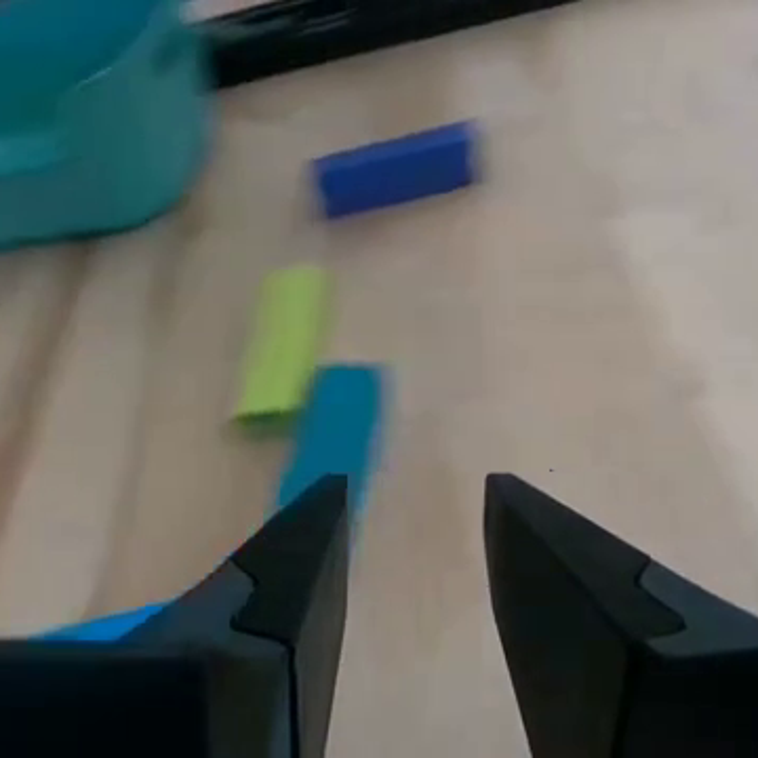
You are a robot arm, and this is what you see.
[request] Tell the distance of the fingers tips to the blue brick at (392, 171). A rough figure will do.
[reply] 23 cm
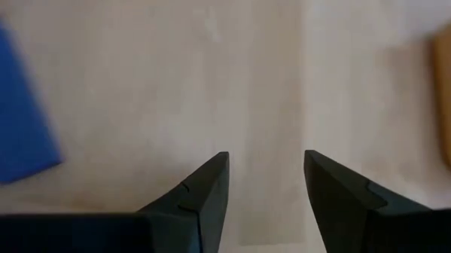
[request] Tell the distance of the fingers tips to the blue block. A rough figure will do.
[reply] 11 cm
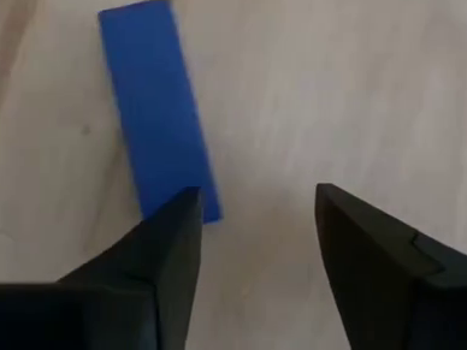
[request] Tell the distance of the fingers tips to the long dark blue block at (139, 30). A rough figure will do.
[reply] 7 cm
